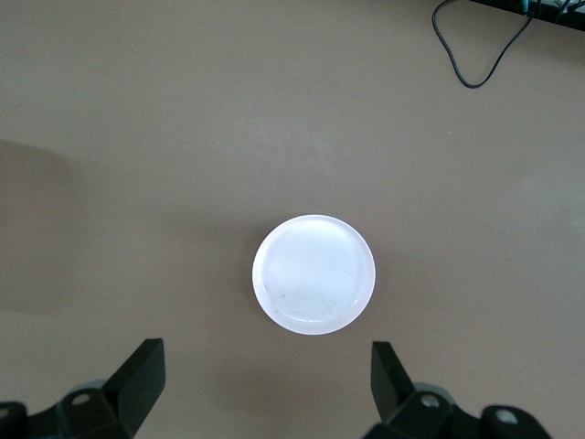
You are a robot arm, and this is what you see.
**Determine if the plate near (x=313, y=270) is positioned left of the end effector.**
No.

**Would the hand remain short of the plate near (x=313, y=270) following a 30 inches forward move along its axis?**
No.

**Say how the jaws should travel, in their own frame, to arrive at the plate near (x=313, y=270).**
Right: 1.7 inches, then down: 2.3 inches, then forward: 14.7 inches.

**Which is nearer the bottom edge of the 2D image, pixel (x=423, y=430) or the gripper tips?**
Pixel (x=423, y=430).

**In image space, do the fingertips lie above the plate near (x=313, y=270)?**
No.

